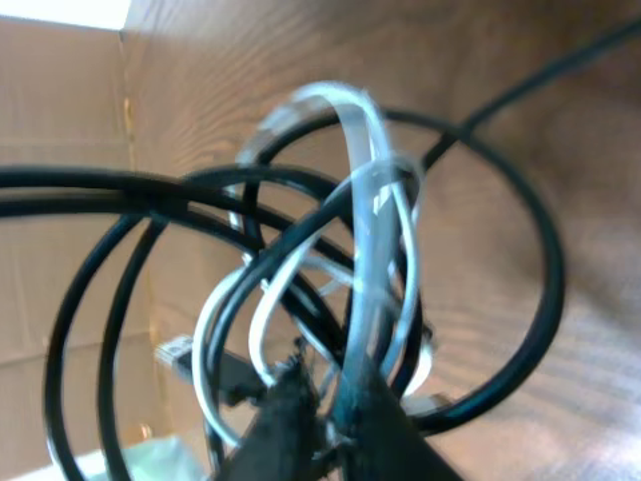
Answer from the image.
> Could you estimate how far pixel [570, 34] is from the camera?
0.150 metres
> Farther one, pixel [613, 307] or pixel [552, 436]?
pixel [552, 436]
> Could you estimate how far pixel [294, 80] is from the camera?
0.308 metres
